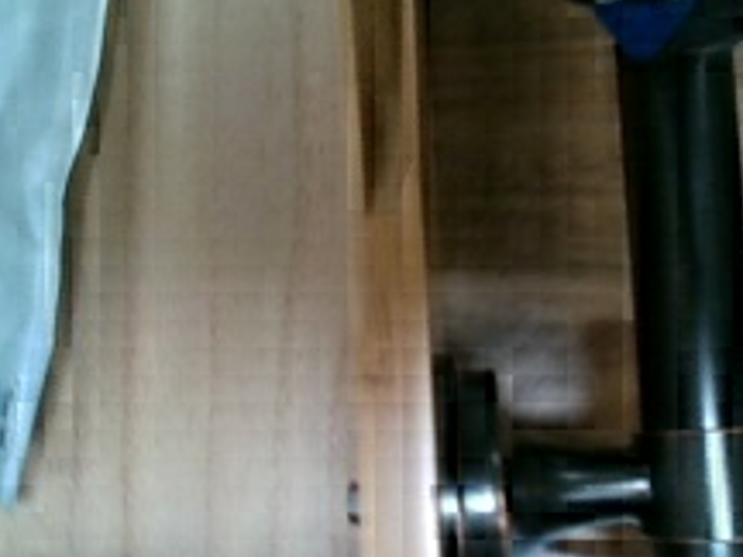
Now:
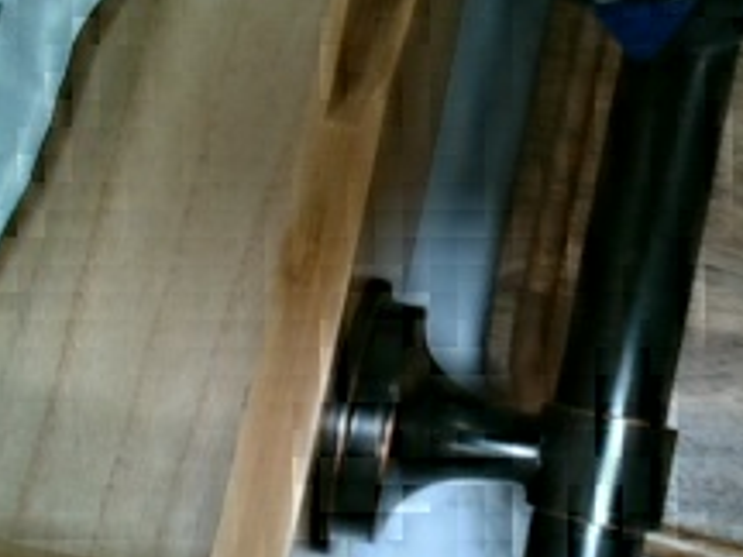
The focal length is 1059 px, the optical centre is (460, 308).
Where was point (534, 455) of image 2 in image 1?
moved
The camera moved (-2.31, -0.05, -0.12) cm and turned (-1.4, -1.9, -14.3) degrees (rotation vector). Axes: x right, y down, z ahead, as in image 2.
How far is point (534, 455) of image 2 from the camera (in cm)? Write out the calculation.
In image 1: it moved, so can't triangulate
Estimated depth ≈ 19.2 cm
